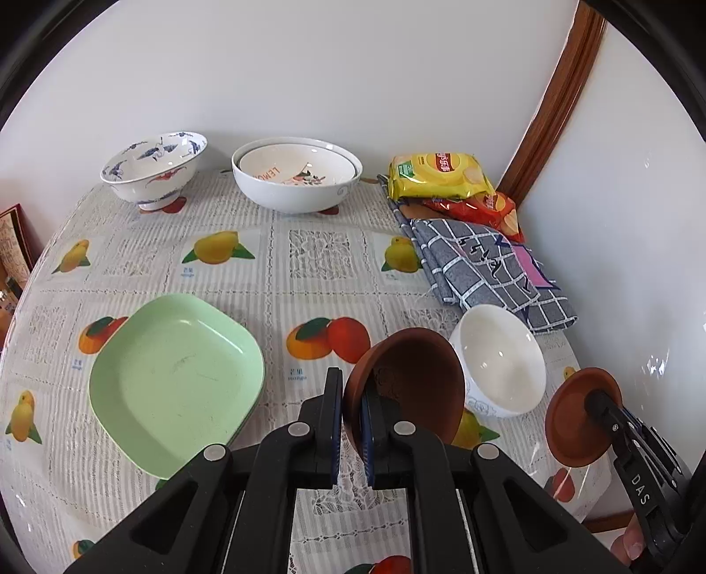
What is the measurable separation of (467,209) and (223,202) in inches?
16.13

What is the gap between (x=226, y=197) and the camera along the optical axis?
36.7 cm

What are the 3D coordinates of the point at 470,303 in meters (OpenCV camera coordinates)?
(0.141, -0.005, 0.293)

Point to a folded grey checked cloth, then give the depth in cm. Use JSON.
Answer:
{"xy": [490, 264], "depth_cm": 36.2}

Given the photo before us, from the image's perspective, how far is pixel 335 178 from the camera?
411mm

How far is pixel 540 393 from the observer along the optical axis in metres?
0.215

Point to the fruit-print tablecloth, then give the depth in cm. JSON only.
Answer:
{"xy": [317, 264], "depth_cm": 32.4}

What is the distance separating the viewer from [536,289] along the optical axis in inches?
14.08

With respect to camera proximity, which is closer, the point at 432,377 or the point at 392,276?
the point at 432,377

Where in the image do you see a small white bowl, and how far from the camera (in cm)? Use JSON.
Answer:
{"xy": [501, 360], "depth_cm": 27.0}

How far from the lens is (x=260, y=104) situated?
35.3 cm

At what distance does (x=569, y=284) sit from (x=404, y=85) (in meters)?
0.532

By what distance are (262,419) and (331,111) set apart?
0.484m

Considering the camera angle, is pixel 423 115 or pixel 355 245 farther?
pixel 423 115

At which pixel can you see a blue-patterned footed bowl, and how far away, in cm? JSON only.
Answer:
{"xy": [154, 167], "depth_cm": 33.7}

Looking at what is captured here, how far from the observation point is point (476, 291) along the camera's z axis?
0.954ft

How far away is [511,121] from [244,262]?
63.7 centimetres

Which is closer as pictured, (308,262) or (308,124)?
(308,262)

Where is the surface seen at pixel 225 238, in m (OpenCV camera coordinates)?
(-0.152, -0.085, 0.305)

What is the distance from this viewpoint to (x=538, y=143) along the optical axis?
43.9 cm

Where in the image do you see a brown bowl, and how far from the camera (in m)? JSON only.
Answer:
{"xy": [414, 379], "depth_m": 0.136}

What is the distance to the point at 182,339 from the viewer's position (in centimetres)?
21.2
